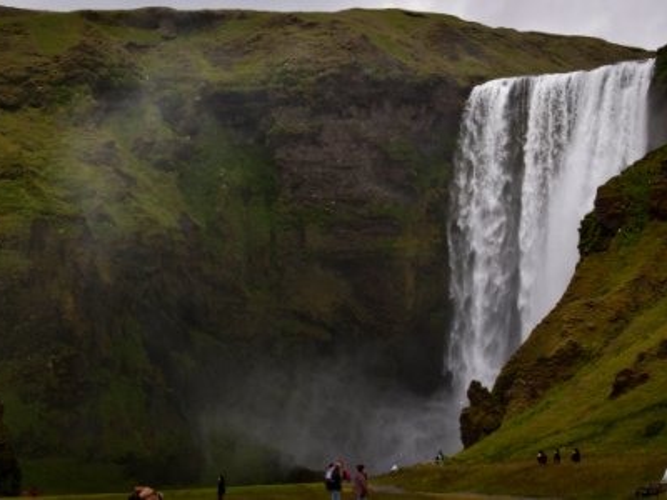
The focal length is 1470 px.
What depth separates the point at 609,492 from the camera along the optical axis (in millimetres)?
70186

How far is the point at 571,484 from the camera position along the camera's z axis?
74454mm

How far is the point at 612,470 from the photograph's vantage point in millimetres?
72652

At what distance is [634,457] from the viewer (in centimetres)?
7554

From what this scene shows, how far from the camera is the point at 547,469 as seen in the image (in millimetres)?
79503

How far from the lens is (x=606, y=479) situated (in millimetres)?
72197

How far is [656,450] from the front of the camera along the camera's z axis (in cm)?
7956
